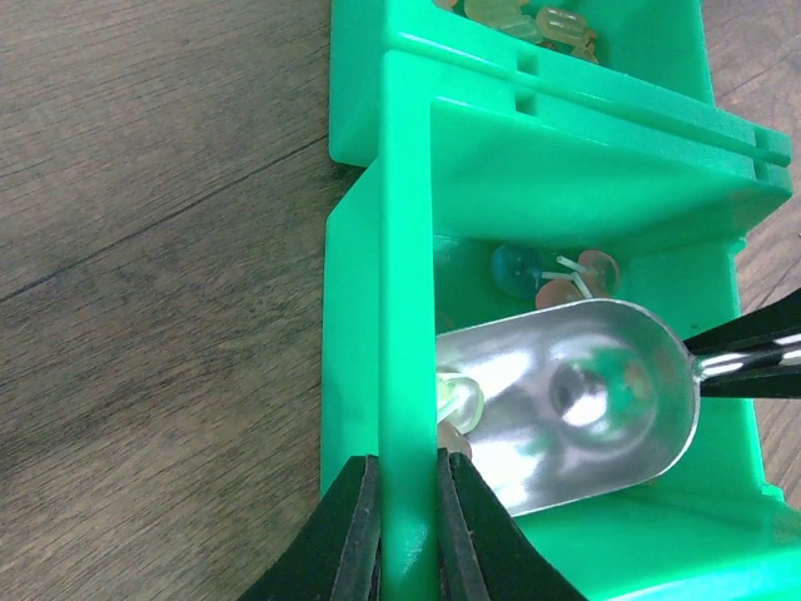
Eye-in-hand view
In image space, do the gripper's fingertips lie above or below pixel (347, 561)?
above
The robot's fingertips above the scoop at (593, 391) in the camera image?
no
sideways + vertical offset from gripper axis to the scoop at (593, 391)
62 mm to the right; 23 mm down
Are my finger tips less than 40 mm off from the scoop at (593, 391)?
no
